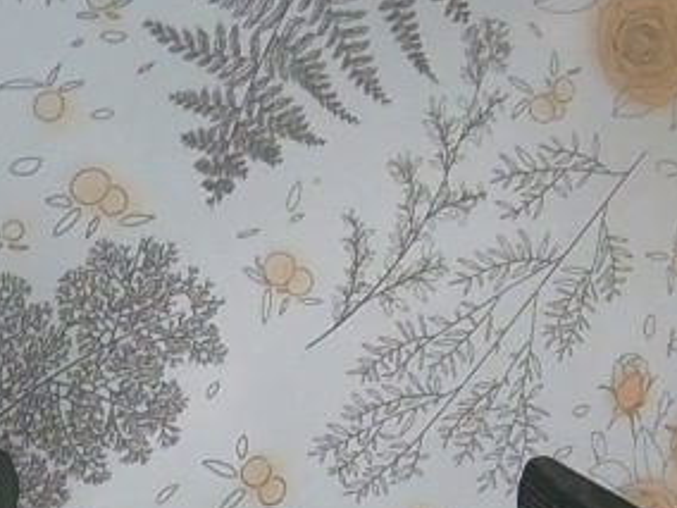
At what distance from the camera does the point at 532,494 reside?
0.142 meters

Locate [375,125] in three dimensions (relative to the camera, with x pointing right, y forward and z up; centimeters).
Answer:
(1.1, 29.4, 3.9)

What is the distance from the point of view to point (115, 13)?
10.42 inches

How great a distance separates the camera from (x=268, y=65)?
28.1 cm

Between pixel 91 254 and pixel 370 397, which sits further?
pixel 370 397

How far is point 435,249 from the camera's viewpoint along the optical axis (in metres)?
0.300

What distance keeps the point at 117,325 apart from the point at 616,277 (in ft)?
0.559

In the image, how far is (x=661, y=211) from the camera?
0.335 meters

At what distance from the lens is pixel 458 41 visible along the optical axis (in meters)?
0.307

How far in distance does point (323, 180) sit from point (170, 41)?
6.0 centimetres

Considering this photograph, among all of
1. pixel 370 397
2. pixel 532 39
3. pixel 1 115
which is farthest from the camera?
pixel 532 39

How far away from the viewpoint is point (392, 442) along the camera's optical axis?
29.2 centimetres

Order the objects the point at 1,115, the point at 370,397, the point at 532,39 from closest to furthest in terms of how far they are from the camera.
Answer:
the point at 1,115, the point at 370,397, the point at 532,39

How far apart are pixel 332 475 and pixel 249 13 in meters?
0.140

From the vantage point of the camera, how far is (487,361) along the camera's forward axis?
0.306m

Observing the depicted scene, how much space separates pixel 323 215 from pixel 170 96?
5.7cm

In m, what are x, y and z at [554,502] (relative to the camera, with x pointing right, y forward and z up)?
(0.030, 0.132, -0.035)

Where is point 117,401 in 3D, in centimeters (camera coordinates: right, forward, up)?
(-6.3, 25.9, -4.2)

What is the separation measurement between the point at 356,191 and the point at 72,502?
12.5 cm

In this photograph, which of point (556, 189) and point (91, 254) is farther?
point (556, 189)

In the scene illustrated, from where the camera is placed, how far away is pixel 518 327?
31.1cm

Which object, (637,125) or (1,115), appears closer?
(1,115)
